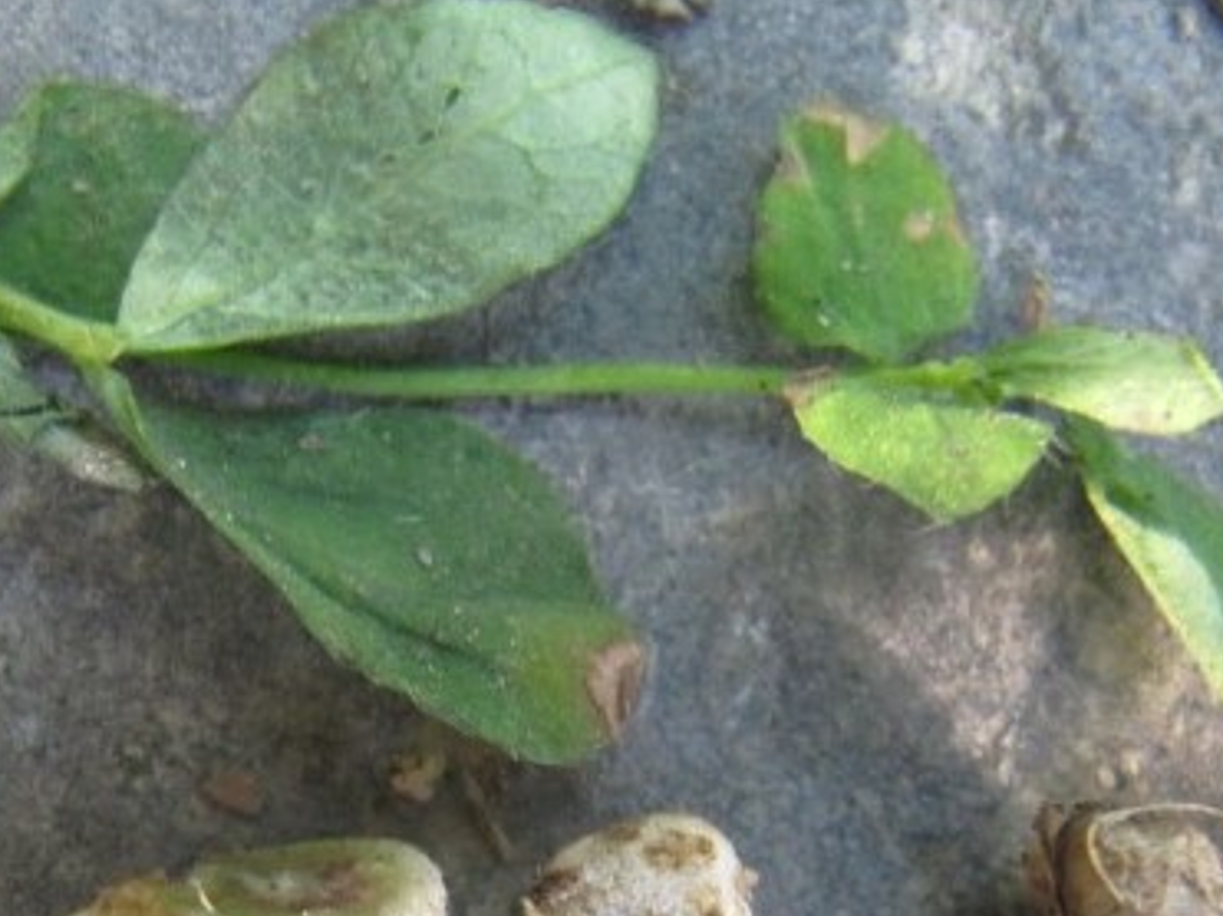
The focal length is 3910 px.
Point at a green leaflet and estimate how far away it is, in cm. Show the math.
Position in the image: (413, 558)
Opposite edges: (103, 373), (631, 703)
Size in pixels = sqrt((631 - 103)^2 + (703 - 373)^2) = 623 px
Actual size ≈ 2.4 cm
Depth = focal length * actual size / size in pixels = 3910 * 2.4 / 623 = 15.1 cm
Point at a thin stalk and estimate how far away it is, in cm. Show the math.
Position in the image: (486, 377)
Opposite edges: (130, 357), (789, 383)
Size in pixels = sqrt((789 - 130)^2 + (383 - 357)^2) = 660 px
Actual size ≈ 2.6 cm
Depth = focal length * actual size / size in pixels = 3910 * 2.6 / 660 = 15.4 cm
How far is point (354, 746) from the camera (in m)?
0.16
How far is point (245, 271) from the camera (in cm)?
15.0
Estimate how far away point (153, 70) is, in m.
0.16
